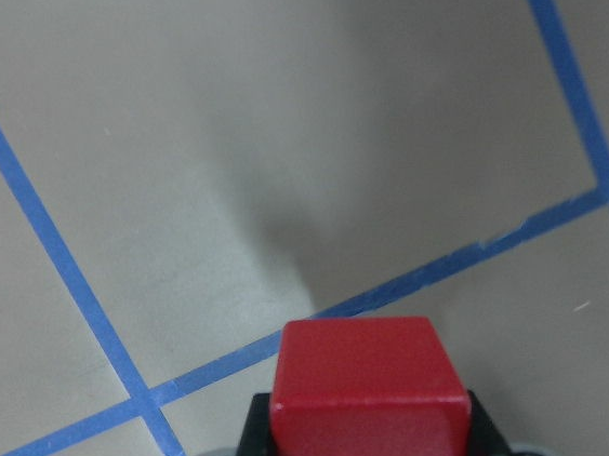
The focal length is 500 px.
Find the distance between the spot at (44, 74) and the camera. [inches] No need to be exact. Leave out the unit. 9
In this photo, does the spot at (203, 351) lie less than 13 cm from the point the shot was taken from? No
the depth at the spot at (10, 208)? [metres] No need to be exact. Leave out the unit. 0.24
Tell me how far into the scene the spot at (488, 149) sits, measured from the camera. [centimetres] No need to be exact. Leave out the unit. 22
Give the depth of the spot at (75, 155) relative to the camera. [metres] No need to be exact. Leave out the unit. 0.23
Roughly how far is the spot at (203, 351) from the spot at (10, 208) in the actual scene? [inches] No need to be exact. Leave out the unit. 4
